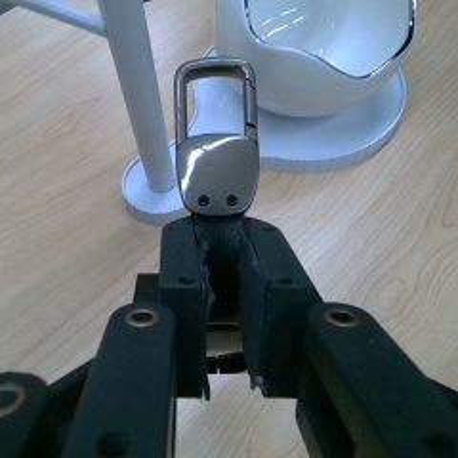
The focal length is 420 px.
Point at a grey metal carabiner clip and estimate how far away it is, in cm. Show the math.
Position in the image: (216, 157)
Edges: (217, 58), (217, 214)
Size in pixels = 214 - 58 = 156 px
True size: about 4.2 cm
Depth = focal length * true size / size in pixels = 420 * 4.2 / 156 = 11.3 cm
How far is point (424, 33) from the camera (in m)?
0.372
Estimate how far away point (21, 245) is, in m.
0.297
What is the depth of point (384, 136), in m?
0.300
